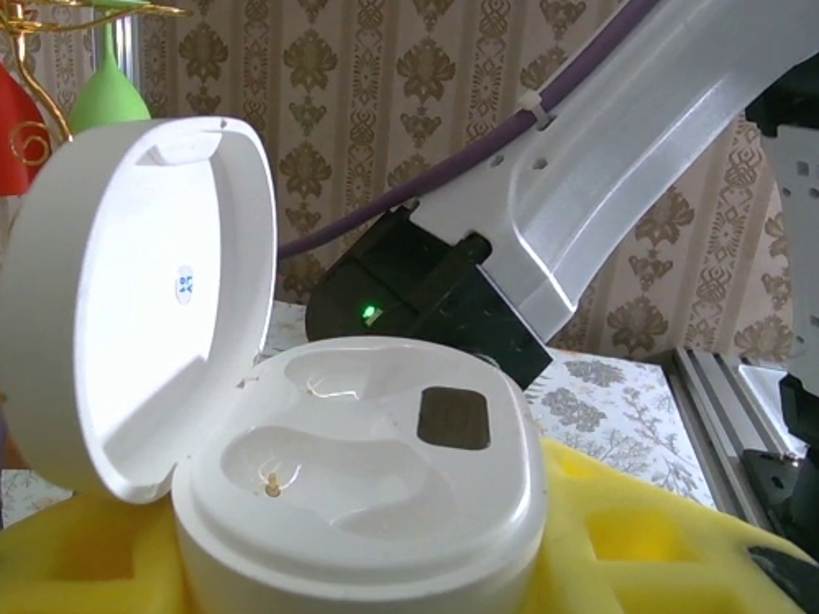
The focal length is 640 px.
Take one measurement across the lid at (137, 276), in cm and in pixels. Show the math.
True size ≈ 3.7 cm
Edge pixels: (109, 492), (158, 122)
Size in pixels = √((158 − 109)² + (492 − 122)²) = 373 px
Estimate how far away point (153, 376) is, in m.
0.083
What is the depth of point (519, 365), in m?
0.224
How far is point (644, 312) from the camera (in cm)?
74.7
